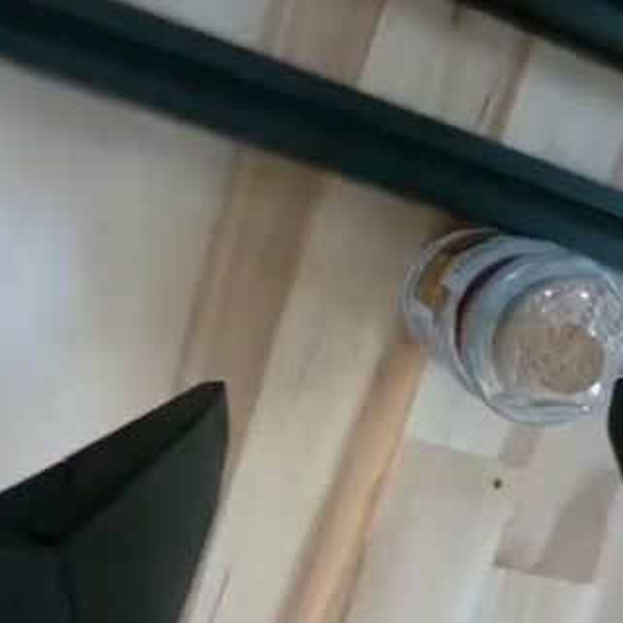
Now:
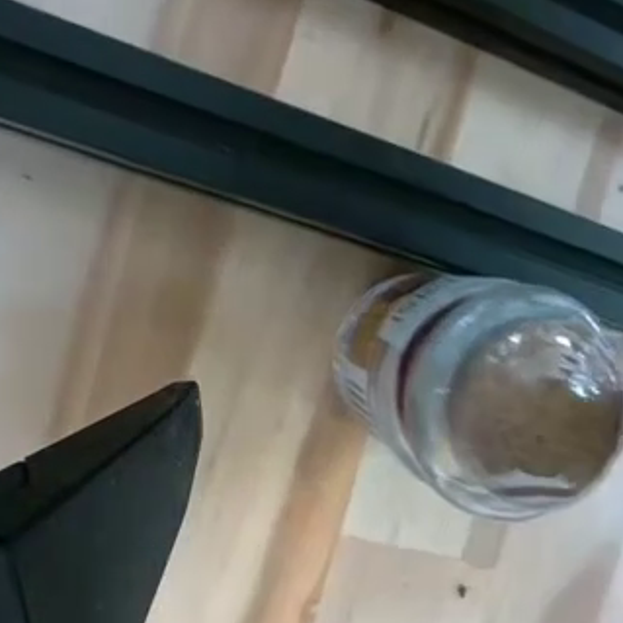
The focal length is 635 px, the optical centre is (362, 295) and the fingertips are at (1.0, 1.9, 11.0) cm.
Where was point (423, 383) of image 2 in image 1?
[475, 321]
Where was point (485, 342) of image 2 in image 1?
[525, 294]
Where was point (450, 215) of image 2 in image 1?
[503, 185]
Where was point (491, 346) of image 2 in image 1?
[529, 297]
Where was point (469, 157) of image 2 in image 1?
[522, 129]
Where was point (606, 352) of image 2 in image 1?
[618, 305]
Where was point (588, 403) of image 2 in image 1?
[600, 342]
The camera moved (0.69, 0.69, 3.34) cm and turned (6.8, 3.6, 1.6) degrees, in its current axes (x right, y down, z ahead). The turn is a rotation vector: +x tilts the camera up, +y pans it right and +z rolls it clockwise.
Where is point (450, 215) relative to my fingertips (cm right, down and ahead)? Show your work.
In image 1: (503, 185)
Lens distortion: small
With the camera's turn undone = (503, 185) rotated by (-6.8, -3.6, -1.6) degrees = (458, 259)
Parallax in y = 259 − 215 = 44 px
Pixels from centre = 259 − 295 = -36 px
Depth = (focal length × move down − pixels from centre × move ahead) / parallax = (635 × 0.69 − (-36) × 3.34) / 44 = (438.15 − (-120.24)) / 44 = 558.39 / 44 = 12.7 cm
Right of the camera = (x − centre x) × depth / focal length = (450 − 362) × 12.7 / 635 = 1.8 cm
Down from the camera = (y − centre y) × depth / focal length = (215 − 295) × 12.7 / 635 = -1.6 cm
From the fingertips = (right, down, depth) − fingertips = (1.8, -1.6, 12.7) − (1.0, 1.9, 11.0) = (0.8, -3.5, 1.7) cm
Would closing now pinch that exact spot? no
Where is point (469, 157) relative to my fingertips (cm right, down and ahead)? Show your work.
In image 1: (522, 129)
Lens distortion: small
With the camera's turn undone = (522, 129) rotated by (-6.8, -3.6, -1.6) degrees = (473, 205)
Parallax in y = 205 − 157 = 48 px
Pixels from centre = 205 − 295 = -90 px
Depth = (focal length × move down − pixels from centre × move ahead) / parallax = (635 × 0.69 − (-90) × 3.34) / 48 = (438.15 − (-300.6)) / 48 = 738.75 / 48 = 15.4 cm
Right of the camera = (x − centre x) × depth / focal length = (469 − 362) × 15.4 / 635 = 2.6 cm
Down from the camera = (y − centre y) × depth / focal length = (157 − 295) × 15.4 / 635 = -3.3 cm
From the fingertips = (right, down, depth) − fingertips = (2.6, -3.3, 15.4) − (1.0, 1.9, 11.0) = (1.6, -5.2, 4.4) cm
Would closing now pinch that exact spot? no
